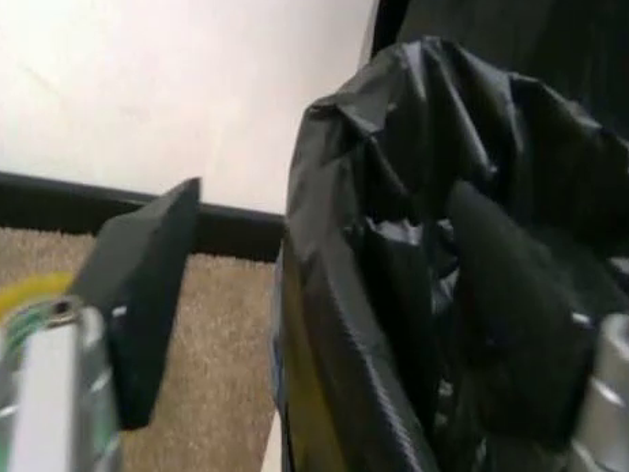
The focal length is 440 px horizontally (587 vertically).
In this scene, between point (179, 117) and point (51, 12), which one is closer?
point (51, 12)

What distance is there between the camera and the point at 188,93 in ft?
1.22

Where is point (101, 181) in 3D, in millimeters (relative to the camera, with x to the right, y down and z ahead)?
(-203, -39, 405)

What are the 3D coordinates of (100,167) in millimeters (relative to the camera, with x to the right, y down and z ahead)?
(-201, -48, 397)

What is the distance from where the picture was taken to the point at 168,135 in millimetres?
391

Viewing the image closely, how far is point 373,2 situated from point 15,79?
0.30 metres

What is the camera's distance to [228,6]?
339mm

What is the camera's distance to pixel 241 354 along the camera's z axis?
424 millimetres

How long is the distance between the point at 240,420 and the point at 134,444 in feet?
0.29

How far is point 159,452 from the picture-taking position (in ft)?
1.15

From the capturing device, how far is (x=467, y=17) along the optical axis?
35.1 centimetres

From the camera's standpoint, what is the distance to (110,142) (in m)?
0.38

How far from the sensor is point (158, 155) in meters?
0.40

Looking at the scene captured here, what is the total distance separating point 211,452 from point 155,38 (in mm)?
258

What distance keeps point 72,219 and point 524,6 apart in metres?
0.43

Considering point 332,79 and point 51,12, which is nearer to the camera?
point 51,12

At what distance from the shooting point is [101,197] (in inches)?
16.18

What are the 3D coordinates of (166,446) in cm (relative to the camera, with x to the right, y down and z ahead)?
(-12.0, 12.8, 35.5)

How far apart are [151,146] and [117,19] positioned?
0.09 meters

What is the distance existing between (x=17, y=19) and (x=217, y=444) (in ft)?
0.97
